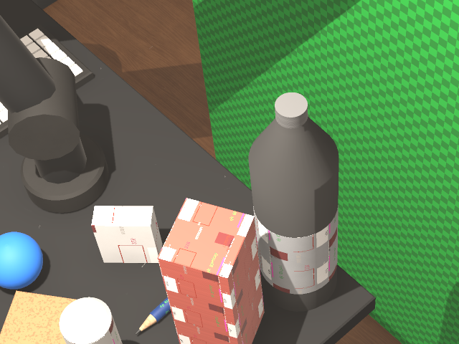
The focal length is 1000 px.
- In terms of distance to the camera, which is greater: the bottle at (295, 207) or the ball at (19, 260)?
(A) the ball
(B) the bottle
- A
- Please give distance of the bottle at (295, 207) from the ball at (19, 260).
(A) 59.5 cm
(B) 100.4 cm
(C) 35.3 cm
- C
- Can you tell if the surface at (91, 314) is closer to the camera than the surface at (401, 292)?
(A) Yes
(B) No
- A
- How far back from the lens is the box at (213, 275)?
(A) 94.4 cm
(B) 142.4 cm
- A
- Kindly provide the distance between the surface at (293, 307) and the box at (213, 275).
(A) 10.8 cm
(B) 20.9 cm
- B
